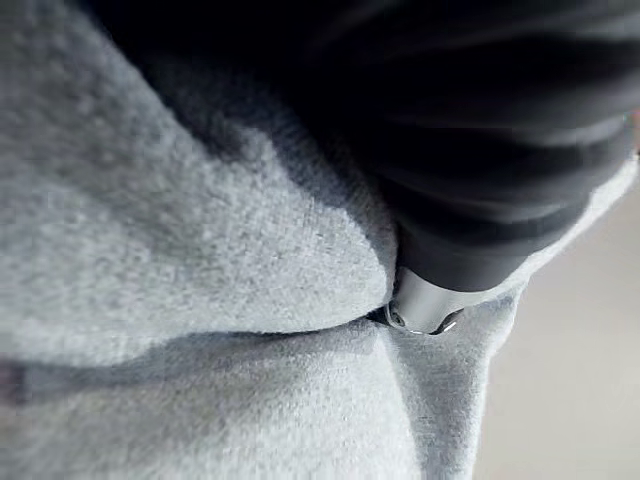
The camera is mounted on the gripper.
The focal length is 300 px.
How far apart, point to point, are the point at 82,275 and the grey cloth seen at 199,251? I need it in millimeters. approx. 23 mm
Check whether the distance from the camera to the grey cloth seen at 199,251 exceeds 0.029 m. yes
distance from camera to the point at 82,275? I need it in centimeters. approx. 6.3 cm
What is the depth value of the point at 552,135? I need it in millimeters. approx. 61 mm
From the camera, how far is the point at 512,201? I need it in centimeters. approx. 7.2 cm
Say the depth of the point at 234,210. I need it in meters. approx. 0.068 m
